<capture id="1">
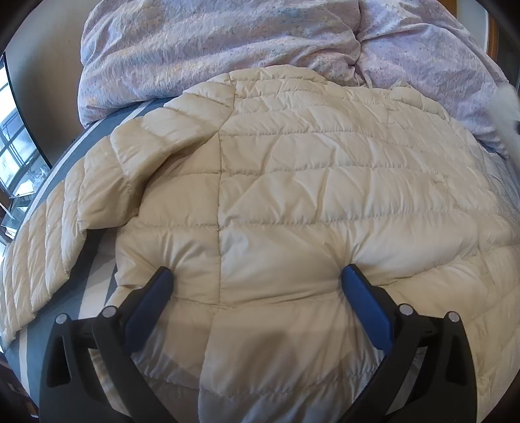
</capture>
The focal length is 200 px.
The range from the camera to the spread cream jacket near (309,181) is 131 mm.
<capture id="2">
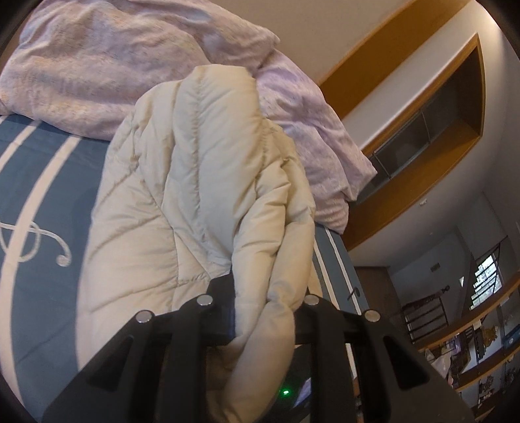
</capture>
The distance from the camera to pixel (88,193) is 230 mm.
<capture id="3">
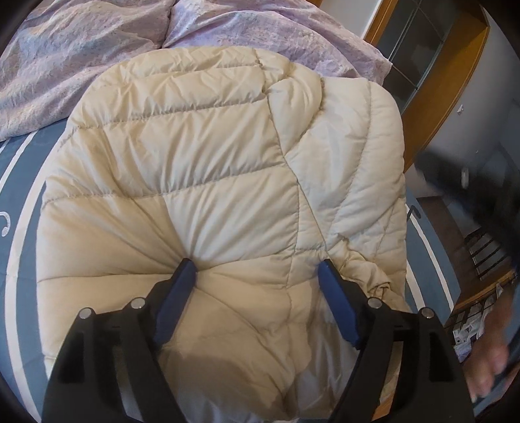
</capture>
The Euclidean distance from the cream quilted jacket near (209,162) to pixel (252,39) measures 318 mm.
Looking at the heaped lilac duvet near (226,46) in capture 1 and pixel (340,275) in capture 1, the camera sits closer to pixel (340,275) in capture 1.
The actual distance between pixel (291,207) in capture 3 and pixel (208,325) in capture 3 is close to 75 mm.
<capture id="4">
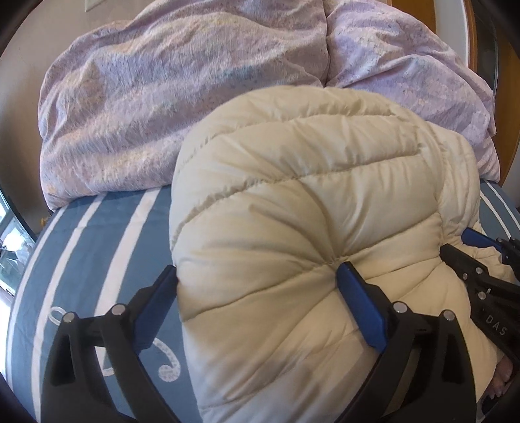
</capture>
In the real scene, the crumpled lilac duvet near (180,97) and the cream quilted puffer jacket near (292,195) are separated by 236 mm, point to point.
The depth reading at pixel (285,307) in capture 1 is 87 mm.
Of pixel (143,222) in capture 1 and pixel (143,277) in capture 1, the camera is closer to pixel (143,277) in capture 1.
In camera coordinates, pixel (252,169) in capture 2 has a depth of 105 mm.
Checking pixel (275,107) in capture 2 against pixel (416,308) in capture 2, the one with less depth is pixel (275,107) in capture 2.
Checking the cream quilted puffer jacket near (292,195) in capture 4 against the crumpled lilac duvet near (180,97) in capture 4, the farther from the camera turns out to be the crumpled lilac duvet.
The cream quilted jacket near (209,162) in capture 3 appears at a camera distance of 106 mm.
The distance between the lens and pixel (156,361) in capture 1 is 70 mm.
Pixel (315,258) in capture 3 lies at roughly 112 mm from the camera.
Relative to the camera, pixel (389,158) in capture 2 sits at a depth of 1168 mm.
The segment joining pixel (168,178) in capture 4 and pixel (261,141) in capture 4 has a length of 222 mm.
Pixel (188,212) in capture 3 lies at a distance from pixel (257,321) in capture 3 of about 69 mm.
